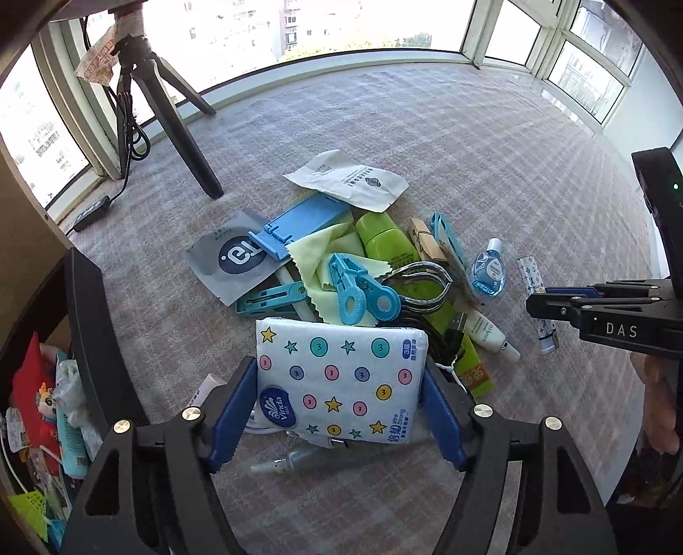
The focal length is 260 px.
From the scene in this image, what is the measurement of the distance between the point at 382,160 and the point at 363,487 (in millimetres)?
283

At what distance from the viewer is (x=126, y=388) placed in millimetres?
137

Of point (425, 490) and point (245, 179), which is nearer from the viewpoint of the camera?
point (425, 490)

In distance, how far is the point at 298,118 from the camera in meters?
0.270

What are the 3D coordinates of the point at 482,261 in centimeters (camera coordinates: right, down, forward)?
(11.5, -2.2, 18.4)

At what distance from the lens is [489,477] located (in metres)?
0.044

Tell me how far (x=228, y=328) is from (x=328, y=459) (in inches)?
4.33

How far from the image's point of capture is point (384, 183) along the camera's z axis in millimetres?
204

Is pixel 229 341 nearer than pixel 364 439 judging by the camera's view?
No

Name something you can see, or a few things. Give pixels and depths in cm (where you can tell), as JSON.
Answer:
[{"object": "green bottle", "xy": [384, 239], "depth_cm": 17.6}, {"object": "white paper packet", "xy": [348, 179], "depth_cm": 20.0}, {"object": "black container", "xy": [98, 341]}, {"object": "black tripod", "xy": [170, 111], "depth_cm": 15.0}, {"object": "white Vinda tissue pack", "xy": [341, 380], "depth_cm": 10.3}, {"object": "yellow-green cloth", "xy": [324, 256], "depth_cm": 16.1}]

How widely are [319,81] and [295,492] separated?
0.501 meters

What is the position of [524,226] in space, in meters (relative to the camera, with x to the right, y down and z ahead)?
(0.202, -0.068, 0.224)

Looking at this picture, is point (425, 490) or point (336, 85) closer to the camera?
point (425, 490)

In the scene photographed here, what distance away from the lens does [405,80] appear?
0.345 meters

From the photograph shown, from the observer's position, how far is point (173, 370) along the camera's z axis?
0.156 m

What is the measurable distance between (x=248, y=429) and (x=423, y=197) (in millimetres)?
238

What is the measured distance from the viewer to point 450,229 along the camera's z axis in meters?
0.200

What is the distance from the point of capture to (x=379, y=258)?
175 mm
